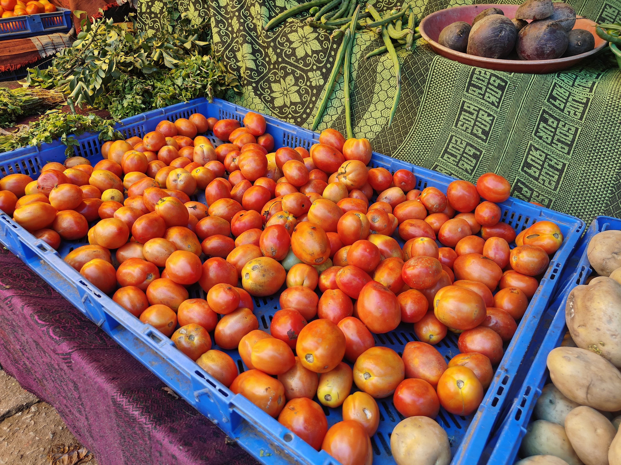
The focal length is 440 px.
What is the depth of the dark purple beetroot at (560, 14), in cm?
85.2
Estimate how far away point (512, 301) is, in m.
0.59
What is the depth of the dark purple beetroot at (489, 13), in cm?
92.7
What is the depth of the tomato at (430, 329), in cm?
56.2
